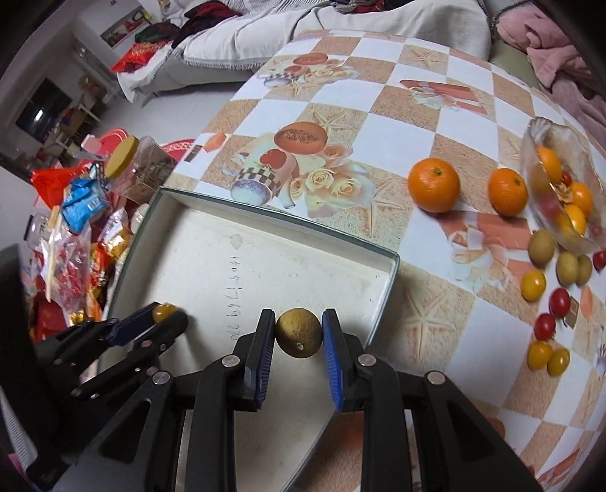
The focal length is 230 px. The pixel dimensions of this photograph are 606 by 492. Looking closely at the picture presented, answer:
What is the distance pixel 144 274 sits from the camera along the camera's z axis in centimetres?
19.5

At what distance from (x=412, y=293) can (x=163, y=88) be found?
2257 mm

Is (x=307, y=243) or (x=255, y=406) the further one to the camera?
(x=307, y=243)

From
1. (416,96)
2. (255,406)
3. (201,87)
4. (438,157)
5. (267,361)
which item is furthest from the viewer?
(201,87)

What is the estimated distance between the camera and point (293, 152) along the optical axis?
195mm

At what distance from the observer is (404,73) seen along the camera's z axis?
7.48 inches

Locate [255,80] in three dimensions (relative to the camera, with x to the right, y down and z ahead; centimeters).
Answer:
(-5.9, -25.2, 25.6)

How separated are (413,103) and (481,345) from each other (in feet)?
0.737

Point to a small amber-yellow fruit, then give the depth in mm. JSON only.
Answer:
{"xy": [163, 311], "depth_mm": 158}

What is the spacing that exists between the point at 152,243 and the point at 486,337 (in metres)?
0.289

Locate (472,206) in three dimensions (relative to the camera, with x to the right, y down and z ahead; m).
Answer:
(0.133, -0.040, 0.138)

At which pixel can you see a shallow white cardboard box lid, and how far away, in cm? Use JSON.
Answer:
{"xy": [310, 280], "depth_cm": 15.5}

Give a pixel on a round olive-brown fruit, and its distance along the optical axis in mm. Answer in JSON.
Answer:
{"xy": [297, 332], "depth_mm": 109}

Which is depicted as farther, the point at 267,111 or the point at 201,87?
the point at 201,87

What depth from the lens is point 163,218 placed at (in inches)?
7.76

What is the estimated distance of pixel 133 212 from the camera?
48.6 cm

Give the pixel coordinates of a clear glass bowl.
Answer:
[560, 189]

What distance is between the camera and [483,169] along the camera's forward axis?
0.460 ft

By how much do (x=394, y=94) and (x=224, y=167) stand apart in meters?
0.196

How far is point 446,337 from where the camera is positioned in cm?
12.2

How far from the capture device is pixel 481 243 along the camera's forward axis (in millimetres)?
130
